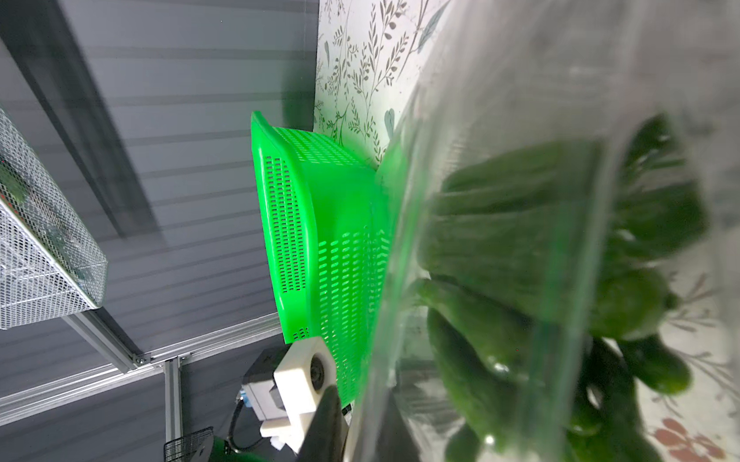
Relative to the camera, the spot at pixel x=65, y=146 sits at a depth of 39.0 cm.
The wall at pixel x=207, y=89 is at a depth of 41.9 cm.
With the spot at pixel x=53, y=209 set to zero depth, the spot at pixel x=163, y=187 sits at 12.5 cm.
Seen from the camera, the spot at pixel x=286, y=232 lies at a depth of 50.9 cm.
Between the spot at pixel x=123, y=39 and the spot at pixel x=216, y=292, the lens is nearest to the spot at pixel x=123, y=39.
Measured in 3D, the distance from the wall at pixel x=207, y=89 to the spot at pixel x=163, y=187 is 18.1 cm.
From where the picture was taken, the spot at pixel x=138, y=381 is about 74.9 cm away.
